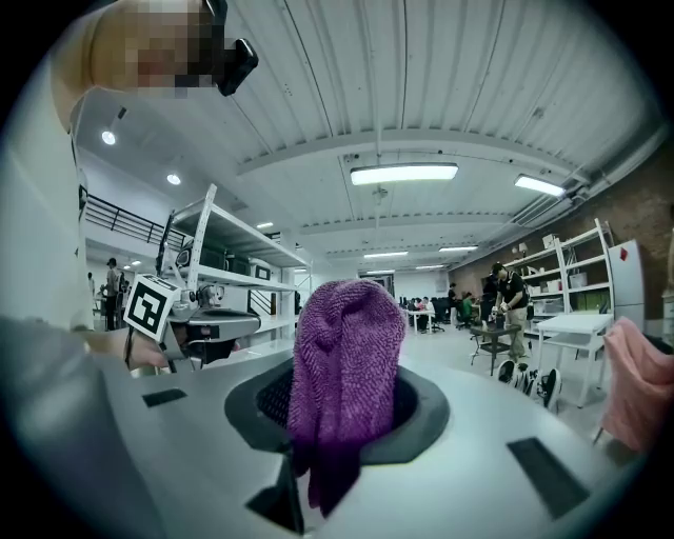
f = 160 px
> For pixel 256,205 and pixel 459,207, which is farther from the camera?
Pixel 459,207
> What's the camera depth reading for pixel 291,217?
10.0 feet
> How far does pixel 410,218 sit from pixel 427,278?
12.7 feet
